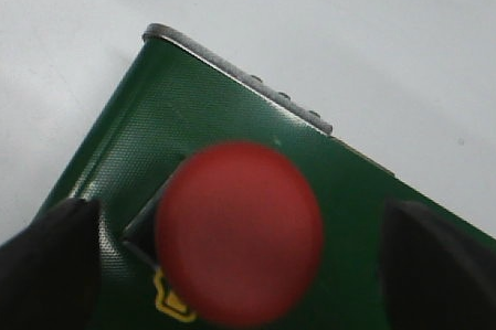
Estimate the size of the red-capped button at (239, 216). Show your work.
True size: about 4.5 cm
Edge pixels: (239, 142), (239, 327)
Size in pixels = 327 - 142 = 185 px
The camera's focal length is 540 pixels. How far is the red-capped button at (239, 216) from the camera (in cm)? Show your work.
Depth = focal length * true size / size in pixels = 540 * 4.5 / 185 = 13.1 cm
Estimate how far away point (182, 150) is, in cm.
19.4
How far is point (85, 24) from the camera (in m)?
0.262
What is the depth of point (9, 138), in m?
0.243
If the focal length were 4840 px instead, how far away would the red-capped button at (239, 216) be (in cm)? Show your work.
Depth = focal length * true size / size in pixels = 4840 * 4.5 / 185 = 117.7 cm
